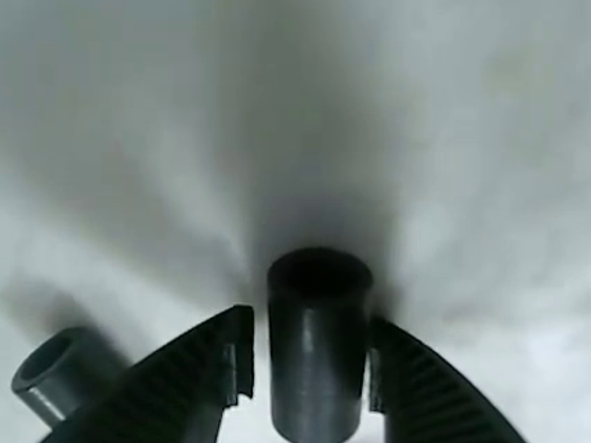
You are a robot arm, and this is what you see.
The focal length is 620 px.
camera range to the black sleeve at (319, 351) (inches): 4.4
additional distance point (62, 289) beyond point (297, 77) (inches): 1.2
point (261, 238) distance from lens (inches): 4.7
